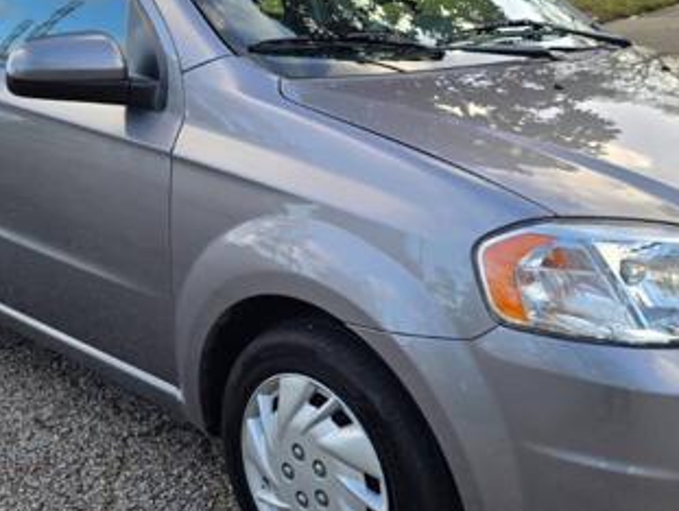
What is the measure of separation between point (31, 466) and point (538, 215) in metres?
1.77

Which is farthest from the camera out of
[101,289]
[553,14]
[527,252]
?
[553,14]

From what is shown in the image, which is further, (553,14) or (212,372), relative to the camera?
(553,14)

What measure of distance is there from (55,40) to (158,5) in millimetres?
278

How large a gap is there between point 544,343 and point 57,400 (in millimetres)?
2037

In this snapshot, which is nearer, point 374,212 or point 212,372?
point 374,212

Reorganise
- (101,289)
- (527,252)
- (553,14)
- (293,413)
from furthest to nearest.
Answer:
(553,14) → (101,289) → (293,413) → (527,252)

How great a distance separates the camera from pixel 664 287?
6.49 feet

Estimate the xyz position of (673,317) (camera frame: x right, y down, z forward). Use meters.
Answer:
(0.60, 0.11, 1.96)

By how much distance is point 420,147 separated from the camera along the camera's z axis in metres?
2.22

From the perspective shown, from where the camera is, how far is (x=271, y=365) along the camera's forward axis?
240 cm

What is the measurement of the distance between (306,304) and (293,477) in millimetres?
389

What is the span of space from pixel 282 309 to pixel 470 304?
21.7 inches

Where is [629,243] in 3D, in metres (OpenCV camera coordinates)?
(0.53, -0.02, 2.00)

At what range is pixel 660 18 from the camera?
1197cm

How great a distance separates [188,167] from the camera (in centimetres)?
255

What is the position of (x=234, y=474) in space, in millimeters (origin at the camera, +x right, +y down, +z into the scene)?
(-245, 512, 2609)

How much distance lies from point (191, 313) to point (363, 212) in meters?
0.60

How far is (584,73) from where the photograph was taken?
2883mm

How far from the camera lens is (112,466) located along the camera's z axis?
3.11 m

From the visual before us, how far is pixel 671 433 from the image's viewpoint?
1921 millimetres

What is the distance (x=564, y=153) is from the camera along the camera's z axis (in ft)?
7.33
